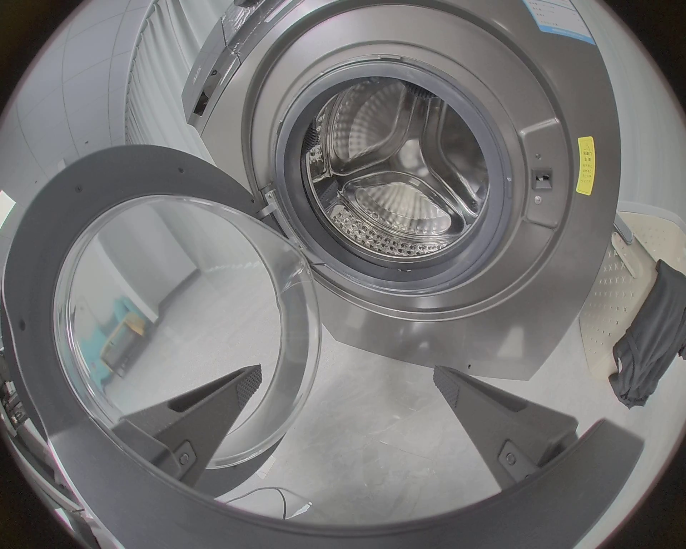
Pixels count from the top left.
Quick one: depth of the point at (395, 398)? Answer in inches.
16.8 inches
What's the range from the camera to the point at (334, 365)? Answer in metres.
0.585 metres
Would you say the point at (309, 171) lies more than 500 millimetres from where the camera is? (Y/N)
N
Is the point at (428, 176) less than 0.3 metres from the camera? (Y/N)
N
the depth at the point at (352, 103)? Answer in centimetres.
32.3 centimetres
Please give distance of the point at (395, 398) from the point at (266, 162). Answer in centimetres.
59.5 centimetres
